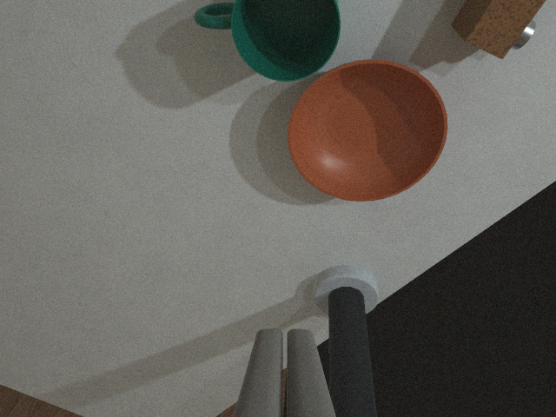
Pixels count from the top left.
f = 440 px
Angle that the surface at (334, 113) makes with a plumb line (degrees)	88
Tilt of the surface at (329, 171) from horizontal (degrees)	50
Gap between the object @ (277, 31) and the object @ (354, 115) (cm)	1.6
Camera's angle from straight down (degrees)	38
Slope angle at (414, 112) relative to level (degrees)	37
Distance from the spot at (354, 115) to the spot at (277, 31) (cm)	11.3
